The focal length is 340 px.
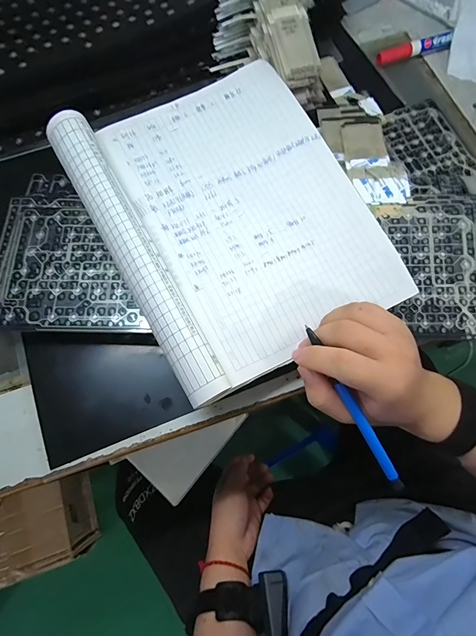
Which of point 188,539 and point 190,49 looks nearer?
point 190,49

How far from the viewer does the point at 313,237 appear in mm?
317

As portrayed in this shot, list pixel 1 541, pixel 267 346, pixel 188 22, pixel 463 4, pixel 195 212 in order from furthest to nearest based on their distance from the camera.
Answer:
pixel 1 541
pixel 463 4
pixel 188 22
pixel 195 212
pixel 267 346

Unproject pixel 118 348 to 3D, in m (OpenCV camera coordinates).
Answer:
(-0.112, 0.029, 0.322)

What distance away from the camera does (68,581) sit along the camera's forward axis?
0.97m

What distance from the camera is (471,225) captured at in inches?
12.45

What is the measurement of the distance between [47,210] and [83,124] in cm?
8.9

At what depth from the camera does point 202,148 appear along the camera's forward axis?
345mm

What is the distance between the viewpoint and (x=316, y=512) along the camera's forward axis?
0.55 m

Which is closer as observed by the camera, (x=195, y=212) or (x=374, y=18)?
(x=195, y=212)

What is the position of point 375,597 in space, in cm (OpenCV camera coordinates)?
(12.1, 24.5, 30.2)

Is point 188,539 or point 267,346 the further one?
point 188,539

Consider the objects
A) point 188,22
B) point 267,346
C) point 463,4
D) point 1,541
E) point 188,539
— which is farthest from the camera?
point 1,541

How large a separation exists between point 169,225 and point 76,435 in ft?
0.67

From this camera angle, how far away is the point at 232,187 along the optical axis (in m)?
0.33

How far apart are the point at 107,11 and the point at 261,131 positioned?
0.23m

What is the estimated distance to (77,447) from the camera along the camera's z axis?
30.1 centimetres

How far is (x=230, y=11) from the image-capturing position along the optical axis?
37.0 centimetres

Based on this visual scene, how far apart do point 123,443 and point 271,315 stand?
0.564 ft

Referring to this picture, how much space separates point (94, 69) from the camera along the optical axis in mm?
384

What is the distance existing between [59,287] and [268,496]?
0.42 meters

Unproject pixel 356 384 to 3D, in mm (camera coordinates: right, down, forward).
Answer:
(81, 45, 235)

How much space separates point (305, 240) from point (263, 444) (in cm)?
64.8
